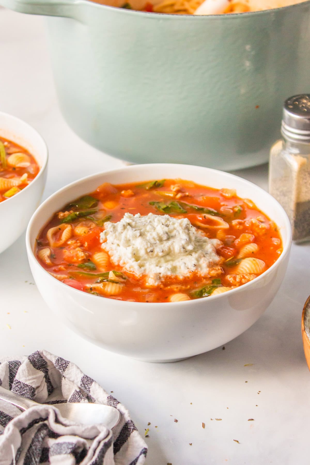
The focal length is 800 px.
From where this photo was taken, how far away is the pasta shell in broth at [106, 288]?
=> 46.1 cm
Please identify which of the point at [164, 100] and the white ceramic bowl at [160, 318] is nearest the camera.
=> the white ceramic bowl at [160, 318]
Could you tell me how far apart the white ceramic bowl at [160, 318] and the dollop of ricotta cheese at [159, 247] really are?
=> 6.4 cm
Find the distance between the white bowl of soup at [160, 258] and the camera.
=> 48.0 cm
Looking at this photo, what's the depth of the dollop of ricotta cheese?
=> 48.0 cm
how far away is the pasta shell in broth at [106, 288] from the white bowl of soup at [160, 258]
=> 4.0 cm
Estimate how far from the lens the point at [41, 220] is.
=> 51.7 cm
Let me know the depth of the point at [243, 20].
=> 55.0 cm
